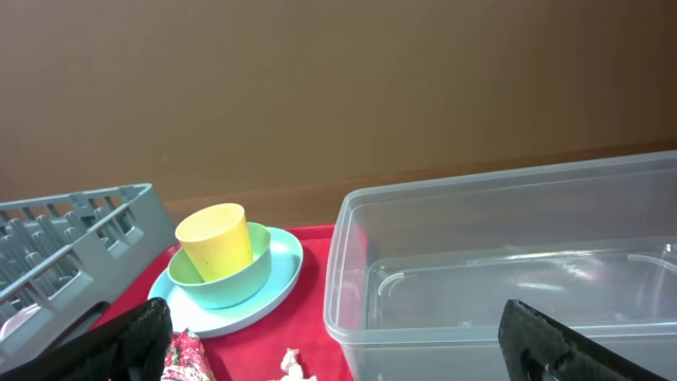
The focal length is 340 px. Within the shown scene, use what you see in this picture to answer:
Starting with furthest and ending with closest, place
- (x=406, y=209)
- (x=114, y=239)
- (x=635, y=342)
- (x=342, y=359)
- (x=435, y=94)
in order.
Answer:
(x=435, y=94)
(x=114, y=239)
(x=406, y=209)
(x=342, y=359)
(x=635, y=342)

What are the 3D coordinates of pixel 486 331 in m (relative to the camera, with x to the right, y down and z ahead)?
(0.083, 0.078, 0.187)

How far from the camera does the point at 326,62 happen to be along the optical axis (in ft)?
1.806

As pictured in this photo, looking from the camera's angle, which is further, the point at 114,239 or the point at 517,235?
the point at 114,239

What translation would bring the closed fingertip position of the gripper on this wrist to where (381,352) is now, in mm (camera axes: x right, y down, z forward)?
(27, 59, 102)

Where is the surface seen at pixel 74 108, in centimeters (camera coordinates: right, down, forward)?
(-49.6, -15.4, 64.7)

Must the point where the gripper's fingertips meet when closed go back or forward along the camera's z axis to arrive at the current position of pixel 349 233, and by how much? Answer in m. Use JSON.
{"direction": "forward", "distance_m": 0.200}

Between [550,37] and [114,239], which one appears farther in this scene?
[550,37]

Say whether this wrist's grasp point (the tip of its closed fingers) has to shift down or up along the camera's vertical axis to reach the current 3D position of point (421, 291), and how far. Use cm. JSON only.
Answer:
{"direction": "down", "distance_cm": 6.7}

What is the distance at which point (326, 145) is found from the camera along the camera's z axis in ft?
2.020

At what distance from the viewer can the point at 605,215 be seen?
1.067 ft

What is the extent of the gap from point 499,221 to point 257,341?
26.4cm

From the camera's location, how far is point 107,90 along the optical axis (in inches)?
24.44

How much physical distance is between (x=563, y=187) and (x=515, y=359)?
0.950 feet

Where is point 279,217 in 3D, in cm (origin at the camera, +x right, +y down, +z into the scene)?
(-8.9, 4.5, 55.1)

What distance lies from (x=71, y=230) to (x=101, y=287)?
0.092 meters

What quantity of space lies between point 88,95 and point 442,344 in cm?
73.0

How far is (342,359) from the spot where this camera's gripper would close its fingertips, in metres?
0.226

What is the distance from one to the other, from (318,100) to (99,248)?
37.8 centimetres

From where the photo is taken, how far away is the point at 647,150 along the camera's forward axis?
0.528 meters

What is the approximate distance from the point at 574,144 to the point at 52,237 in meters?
0.839

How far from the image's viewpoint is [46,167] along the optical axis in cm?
72.0

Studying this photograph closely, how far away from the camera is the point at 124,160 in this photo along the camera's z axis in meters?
0.686

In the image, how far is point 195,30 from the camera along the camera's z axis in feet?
1.815

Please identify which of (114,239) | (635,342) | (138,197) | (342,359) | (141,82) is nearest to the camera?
(635,342)

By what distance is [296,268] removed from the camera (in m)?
0.393

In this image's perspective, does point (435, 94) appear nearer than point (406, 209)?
No
